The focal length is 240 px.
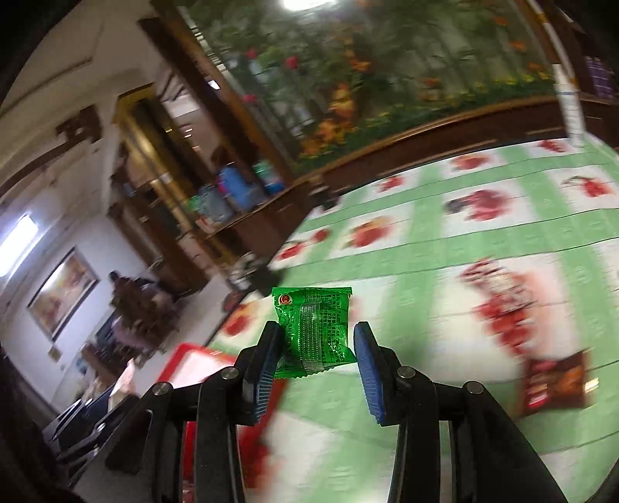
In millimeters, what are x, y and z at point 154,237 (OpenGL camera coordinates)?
(-2546, 457, -3117)

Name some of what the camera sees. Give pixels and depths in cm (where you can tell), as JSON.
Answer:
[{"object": "green snack packet", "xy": [315, 329], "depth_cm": 12.4}, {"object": "brown-red snack packet", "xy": [555, 382]}]

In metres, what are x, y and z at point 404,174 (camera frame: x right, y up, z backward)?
(0.212, 0.221, -0.512)

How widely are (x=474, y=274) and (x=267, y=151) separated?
142.1 cm

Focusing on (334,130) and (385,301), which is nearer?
(385,301)

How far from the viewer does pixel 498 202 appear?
0.26 m

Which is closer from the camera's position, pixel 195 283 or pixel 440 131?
pixel 440 131

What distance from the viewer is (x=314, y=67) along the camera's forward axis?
928 mm

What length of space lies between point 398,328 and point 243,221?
5.234 feet

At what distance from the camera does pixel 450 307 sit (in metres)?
0.20

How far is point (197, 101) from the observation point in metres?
1.20

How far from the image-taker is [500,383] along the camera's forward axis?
0.393 ft

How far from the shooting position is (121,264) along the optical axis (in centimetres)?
377.9

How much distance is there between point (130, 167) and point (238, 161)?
2747 millimetres

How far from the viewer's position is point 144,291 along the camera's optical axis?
2590 millimetres

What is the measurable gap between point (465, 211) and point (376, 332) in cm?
22.0

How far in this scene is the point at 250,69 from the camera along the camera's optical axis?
104.2 centimetres

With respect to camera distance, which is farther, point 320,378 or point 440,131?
point 440,131
